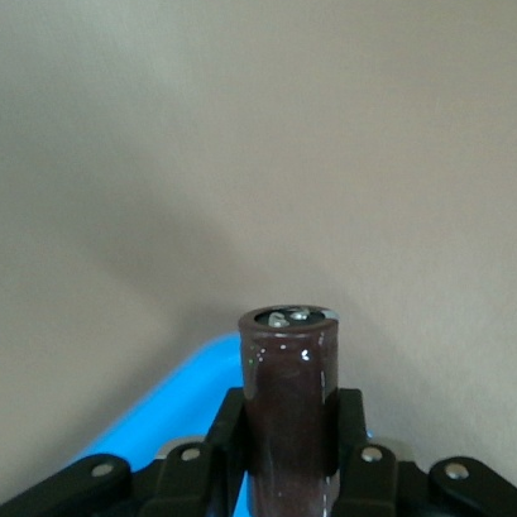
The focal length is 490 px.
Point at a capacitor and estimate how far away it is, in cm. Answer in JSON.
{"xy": [287, 416], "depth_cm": 13.4}
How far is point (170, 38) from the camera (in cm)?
26.6
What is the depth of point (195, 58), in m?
0.268
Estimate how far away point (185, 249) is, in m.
0.273
